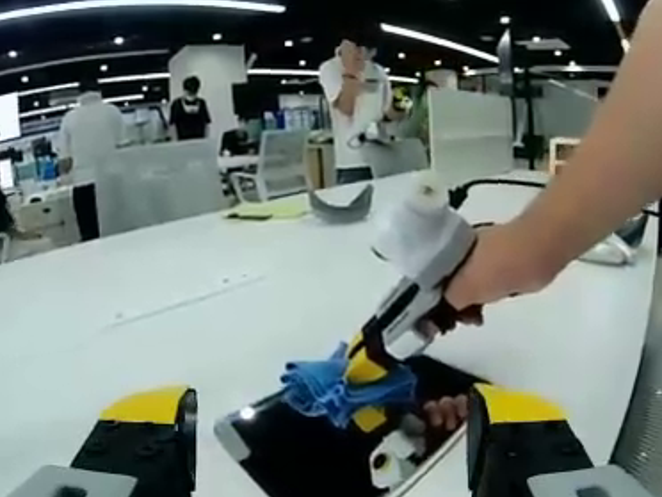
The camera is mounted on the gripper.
Seen from the camera, the point at 290,6 lies at a depth of 440 cm.
From the viewpoint of this photo, the point at 449,246 is 28 cm away.
The point at 282,29 has a depth from the camera of 503 cm.
Ranking the point at 196,385 and the point at 54,13 by depth, the farther comes out as the point at 54,13.
The actual distance between the point at 54,13 and the point at 114,41 is close to 155 cm.
